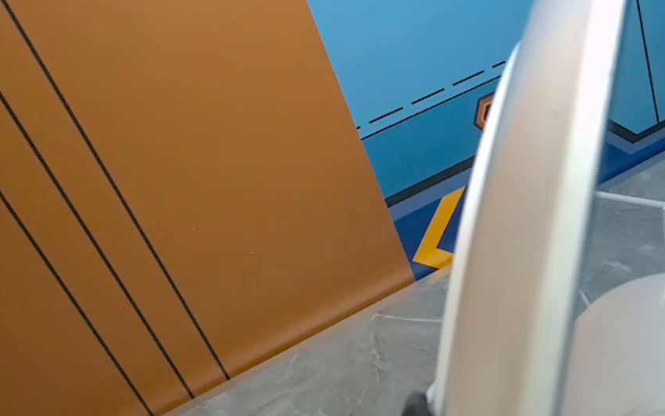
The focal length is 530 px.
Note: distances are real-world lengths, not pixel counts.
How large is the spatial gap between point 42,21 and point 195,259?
0.719ft

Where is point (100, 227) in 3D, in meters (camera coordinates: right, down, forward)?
(-0.187, 0.010, 0.513)

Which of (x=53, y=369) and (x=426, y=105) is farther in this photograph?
(x=53, y=369)

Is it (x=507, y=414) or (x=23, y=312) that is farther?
(x=23, y=312)

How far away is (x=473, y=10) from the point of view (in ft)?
1.537

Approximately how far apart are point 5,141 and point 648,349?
1.558ft

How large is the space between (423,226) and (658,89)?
30.4cm

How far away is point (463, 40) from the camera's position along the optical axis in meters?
0.479

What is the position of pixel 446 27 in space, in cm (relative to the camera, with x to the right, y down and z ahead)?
(10.7, -16.0, 47.3)

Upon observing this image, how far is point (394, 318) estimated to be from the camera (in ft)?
1.678

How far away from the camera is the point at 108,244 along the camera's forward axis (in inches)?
20.44

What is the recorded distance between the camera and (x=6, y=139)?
1.560 ft

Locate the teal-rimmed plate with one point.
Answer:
[539,232]

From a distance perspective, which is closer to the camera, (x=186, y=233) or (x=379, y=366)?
(x=379, y=366)

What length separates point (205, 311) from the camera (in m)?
0.557

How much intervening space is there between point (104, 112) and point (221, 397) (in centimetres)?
25.3

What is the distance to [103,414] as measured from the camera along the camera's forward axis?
0.585 meters

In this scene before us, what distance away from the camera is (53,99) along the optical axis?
0.466 meters
